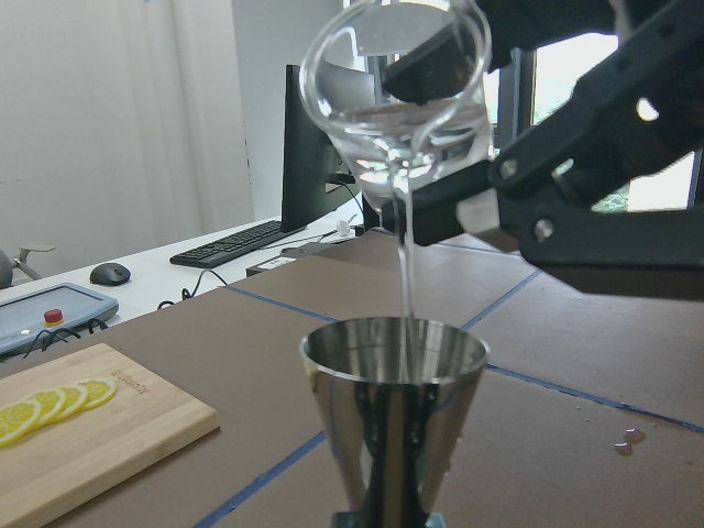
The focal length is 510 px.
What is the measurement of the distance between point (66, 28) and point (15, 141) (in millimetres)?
574

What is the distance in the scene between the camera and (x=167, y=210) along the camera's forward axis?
2.782 m

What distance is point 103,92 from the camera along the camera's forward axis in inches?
98.68

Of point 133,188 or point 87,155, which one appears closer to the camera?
point 87,155

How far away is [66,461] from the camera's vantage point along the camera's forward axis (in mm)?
408

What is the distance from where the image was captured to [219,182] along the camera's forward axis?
2.522 m

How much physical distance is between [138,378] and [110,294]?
0.685m

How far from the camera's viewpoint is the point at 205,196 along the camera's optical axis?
2602 mm

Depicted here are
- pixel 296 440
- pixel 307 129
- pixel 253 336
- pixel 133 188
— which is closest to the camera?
pixel 296 440

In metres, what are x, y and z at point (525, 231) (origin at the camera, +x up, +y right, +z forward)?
(0.011, 0.055, 0.163)

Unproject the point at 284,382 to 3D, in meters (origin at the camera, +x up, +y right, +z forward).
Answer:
(-0.123, -0.073, 0.545)

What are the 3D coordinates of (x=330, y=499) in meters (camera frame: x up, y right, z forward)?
(-0.174, -0.016, 0.382)

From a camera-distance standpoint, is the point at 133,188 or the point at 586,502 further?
the point at 133,188

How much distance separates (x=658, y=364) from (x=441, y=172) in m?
0.469

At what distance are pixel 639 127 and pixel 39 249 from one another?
7.687 ft

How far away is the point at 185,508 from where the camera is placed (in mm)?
377

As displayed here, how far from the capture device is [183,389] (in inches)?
21.21

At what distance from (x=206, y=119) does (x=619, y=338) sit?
225.9cm

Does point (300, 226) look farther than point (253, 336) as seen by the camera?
Yes

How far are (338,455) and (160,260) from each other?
127.0 cm

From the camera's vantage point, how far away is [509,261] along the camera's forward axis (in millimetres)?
899

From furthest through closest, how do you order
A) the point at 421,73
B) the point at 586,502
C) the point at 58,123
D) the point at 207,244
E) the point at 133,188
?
the point at 133,188 > the point at 58,123 > the point at 207,244 > the point at 586,502 > the point at 421,73

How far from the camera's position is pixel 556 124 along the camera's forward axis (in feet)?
0.519
